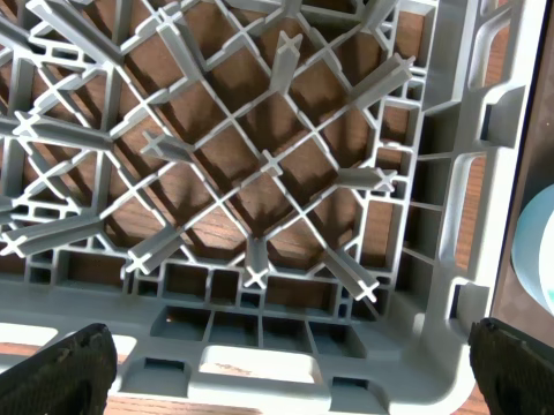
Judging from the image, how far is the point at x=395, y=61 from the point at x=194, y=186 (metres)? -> It comes to 0.151 metres.
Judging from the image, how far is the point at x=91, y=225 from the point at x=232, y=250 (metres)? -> It comes to 0.091 metres.
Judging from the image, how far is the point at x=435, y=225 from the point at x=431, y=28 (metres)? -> It comes to 0.136 metres.
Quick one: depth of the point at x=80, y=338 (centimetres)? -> The camera is 8.5 centimetres from the point at x=80, y=338.
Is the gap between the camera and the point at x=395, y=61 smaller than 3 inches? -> no
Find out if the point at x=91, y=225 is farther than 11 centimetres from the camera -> yes
